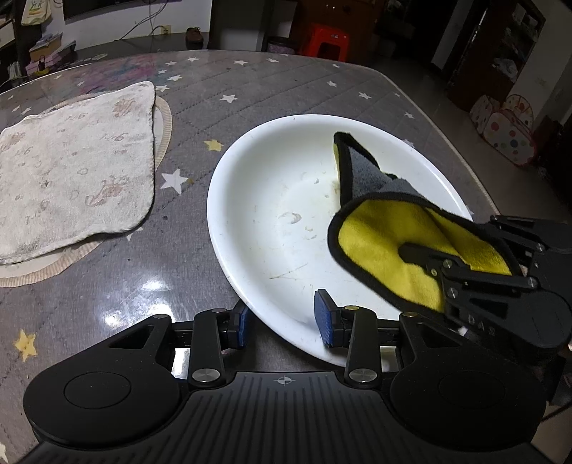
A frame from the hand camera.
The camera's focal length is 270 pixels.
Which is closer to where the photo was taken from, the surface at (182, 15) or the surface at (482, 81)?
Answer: the surface at (182, 15)
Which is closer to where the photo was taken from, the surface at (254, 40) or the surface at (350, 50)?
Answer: the surface at (254, 40)
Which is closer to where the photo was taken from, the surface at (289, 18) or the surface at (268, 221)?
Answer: the surface at (268, 221)
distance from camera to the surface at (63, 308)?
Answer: approximately 0.13 m
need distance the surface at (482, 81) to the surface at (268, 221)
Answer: approximately 3.88 m
